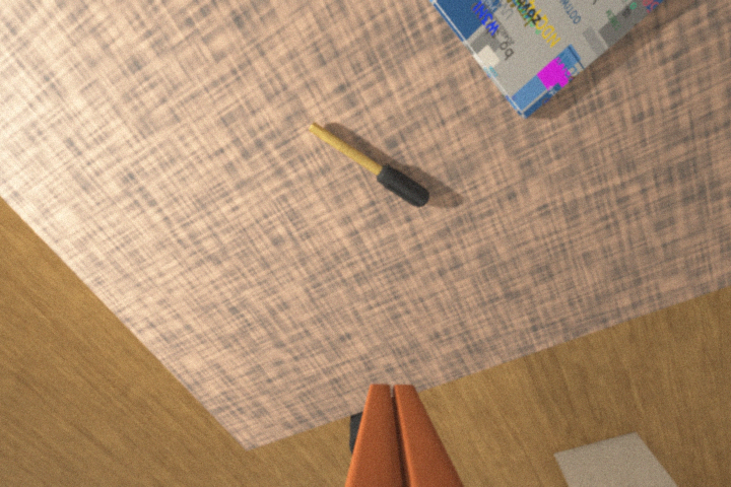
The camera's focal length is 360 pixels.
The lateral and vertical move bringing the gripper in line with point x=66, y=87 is 9.7 inches left and 2.7 inches up.
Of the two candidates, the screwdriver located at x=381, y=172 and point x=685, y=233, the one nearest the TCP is the screwdriver located at x=381, y=172.
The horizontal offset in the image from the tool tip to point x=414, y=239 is 1.8 inches right.
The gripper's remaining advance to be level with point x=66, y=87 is 9.2 inches.
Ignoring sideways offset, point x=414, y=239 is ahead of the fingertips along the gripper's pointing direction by 8.9 inches.
